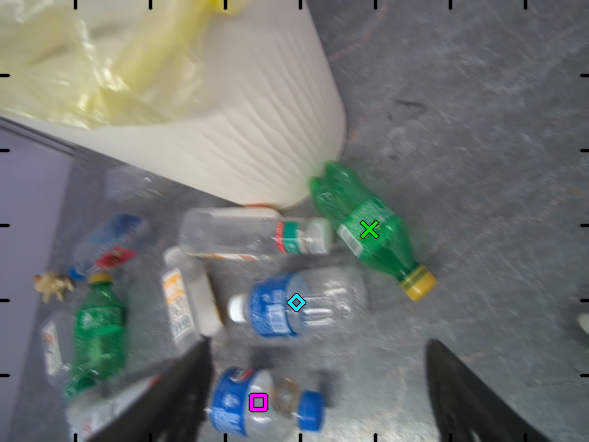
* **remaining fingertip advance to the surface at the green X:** 0.147 meters
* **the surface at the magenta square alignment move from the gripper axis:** Left 0.058 meters, down 0.189 meters
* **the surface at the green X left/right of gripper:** Right
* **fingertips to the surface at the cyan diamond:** 0.160 meters
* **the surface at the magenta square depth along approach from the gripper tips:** 0.084 meters
